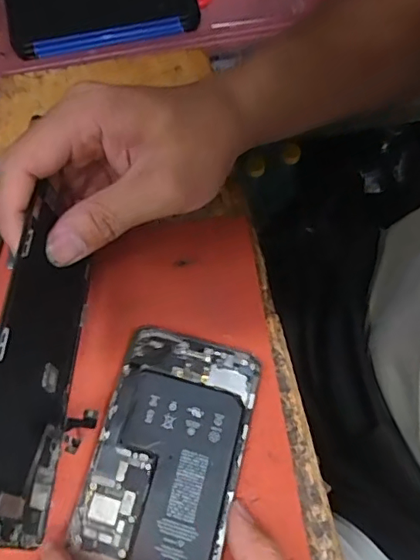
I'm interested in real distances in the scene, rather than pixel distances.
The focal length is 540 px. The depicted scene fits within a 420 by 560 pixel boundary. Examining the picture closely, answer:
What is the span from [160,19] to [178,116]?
25.0cm

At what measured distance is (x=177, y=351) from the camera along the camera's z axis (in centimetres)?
31.0

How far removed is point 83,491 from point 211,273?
149 millimetres

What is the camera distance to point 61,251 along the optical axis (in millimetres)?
246

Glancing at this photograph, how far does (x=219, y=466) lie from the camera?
281 millimetres

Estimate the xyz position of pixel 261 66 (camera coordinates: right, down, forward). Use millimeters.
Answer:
(24, -113, 291)

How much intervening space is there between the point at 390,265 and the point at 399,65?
193mm

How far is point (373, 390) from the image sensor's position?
1.475 ft

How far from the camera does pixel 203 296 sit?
33.6cm

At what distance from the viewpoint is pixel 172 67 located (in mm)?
414

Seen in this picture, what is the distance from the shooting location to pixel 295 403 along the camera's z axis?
31.0 centimetres

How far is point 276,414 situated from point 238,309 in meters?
0.067

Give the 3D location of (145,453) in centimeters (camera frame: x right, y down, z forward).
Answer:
(-3.7, 9.3, 28.1)

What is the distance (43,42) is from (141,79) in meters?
0.105

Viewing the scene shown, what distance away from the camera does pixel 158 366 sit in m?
0.306

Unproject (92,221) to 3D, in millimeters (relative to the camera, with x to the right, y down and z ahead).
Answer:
(-57, -27, 246)

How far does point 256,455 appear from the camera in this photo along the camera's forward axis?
290 millimetres
